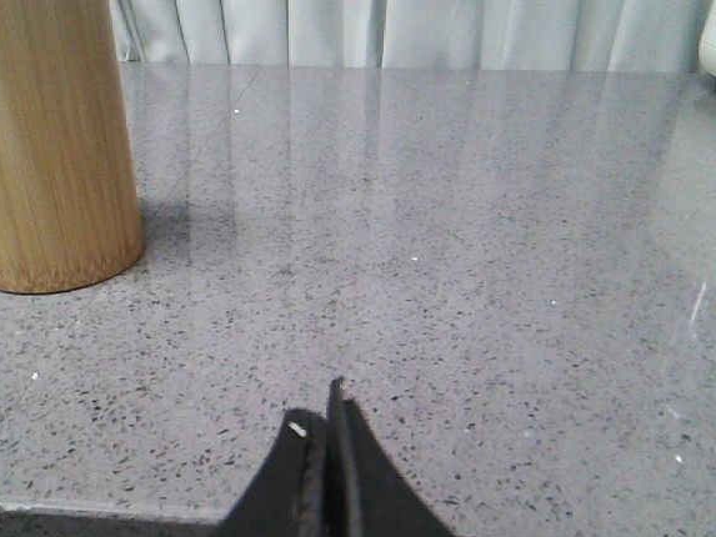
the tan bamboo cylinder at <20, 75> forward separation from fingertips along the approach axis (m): 0.150
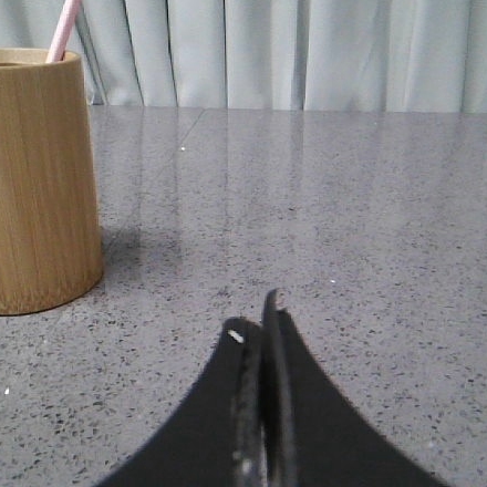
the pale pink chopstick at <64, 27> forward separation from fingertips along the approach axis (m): 0.221
